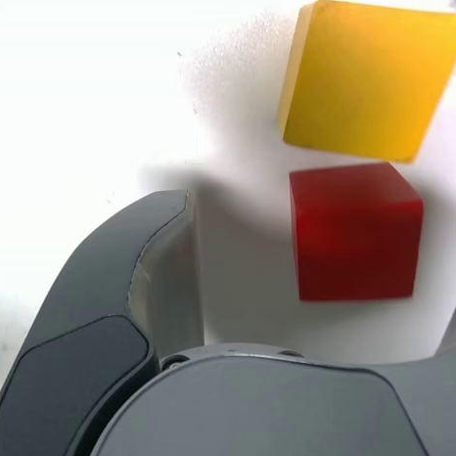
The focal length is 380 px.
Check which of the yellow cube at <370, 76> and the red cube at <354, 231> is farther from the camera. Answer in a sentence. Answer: The red cube, it's more distant.
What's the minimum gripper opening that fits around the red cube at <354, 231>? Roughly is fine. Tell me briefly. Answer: Close to 0.04 m.
